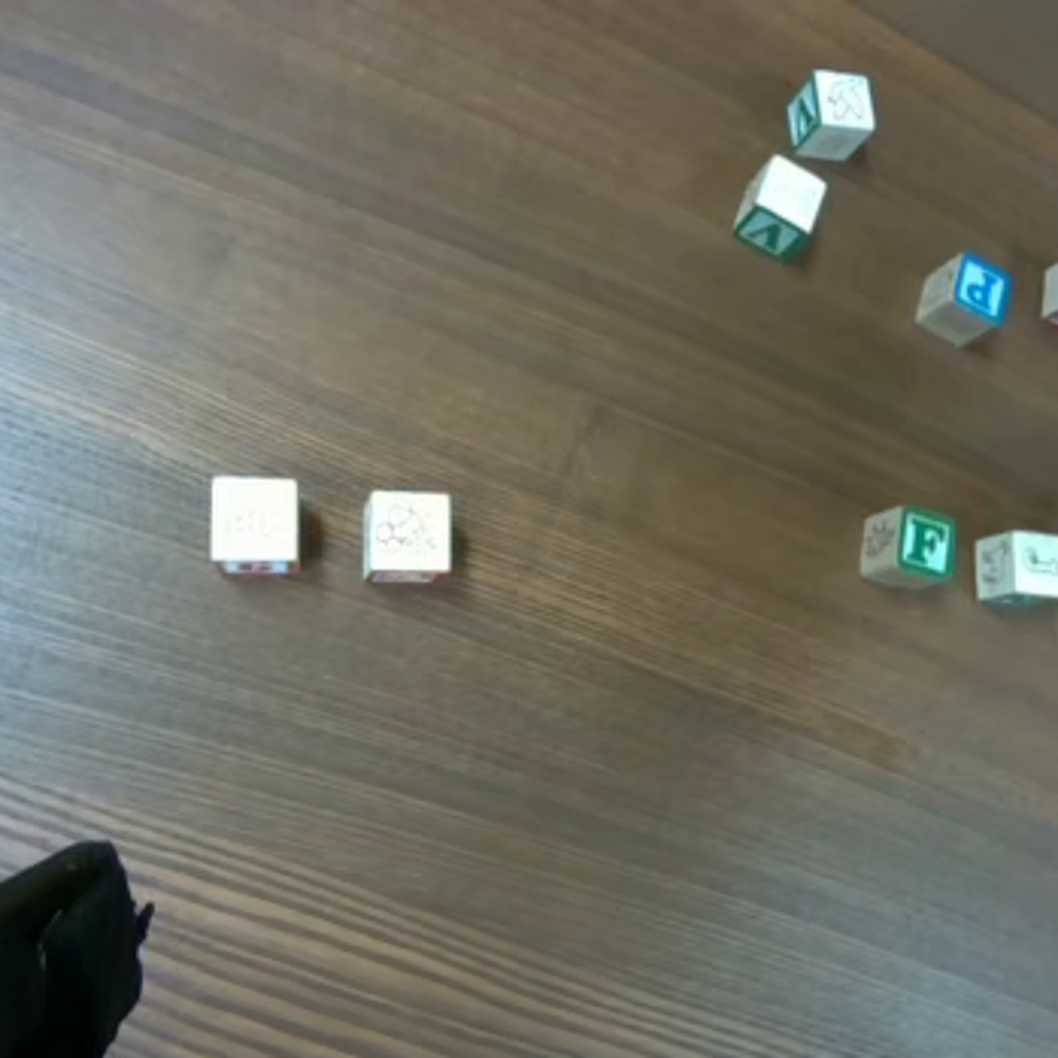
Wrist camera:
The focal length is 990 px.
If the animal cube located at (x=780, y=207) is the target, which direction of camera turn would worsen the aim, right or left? Left
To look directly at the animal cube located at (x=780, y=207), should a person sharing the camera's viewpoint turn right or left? Right
